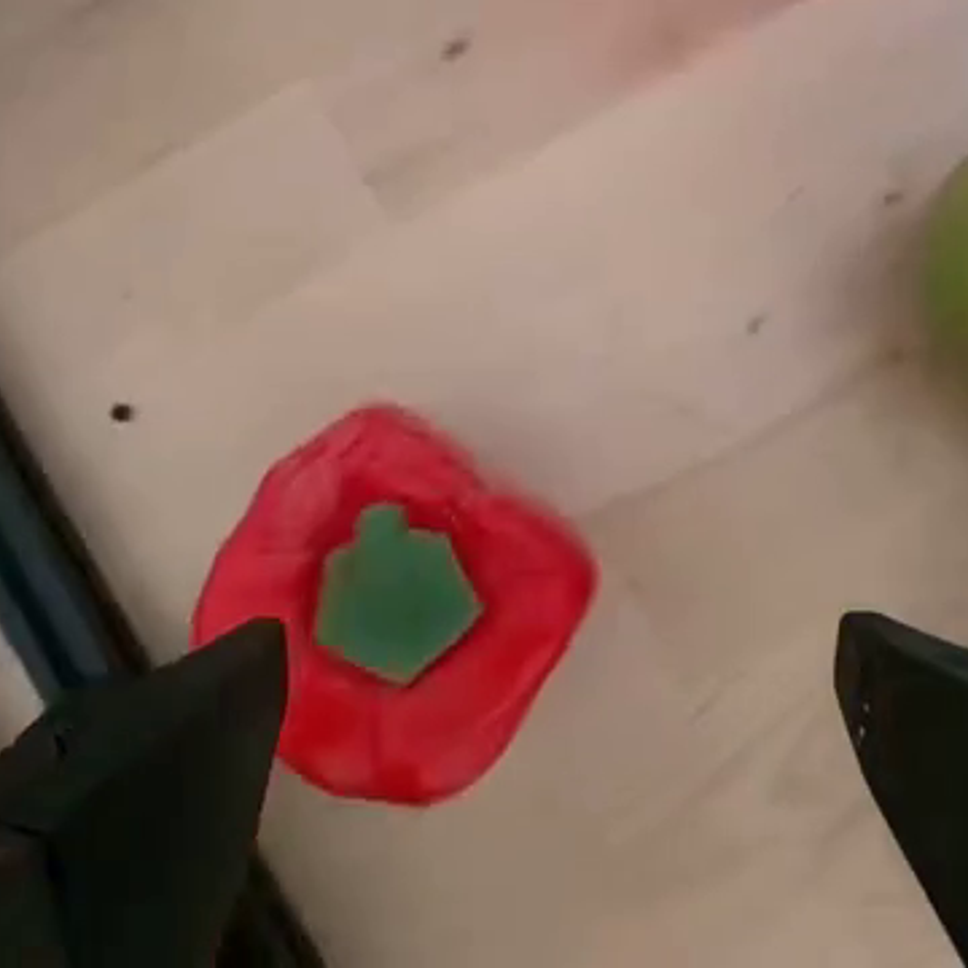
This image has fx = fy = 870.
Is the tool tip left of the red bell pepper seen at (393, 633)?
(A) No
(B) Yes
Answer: A
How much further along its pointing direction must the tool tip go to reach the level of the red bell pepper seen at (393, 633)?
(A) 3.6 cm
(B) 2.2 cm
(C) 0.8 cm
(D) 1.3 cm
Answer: A
